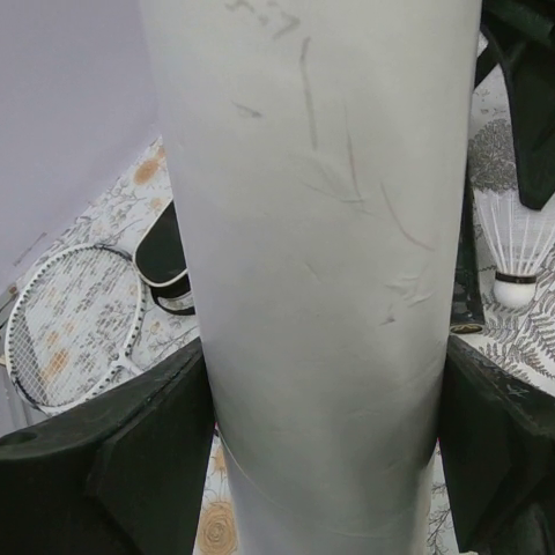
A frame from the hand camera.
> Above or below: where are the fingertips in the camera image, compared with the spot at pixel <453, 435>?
Above.
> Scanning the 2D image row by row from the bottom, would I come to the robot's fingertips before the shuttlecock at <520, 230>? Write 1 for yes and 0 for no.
1.
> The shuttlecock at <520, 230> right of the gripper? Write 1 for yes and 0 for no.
1
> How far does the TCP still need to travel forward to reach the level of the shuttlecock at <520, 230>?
Approx. 14.2 centimetres.
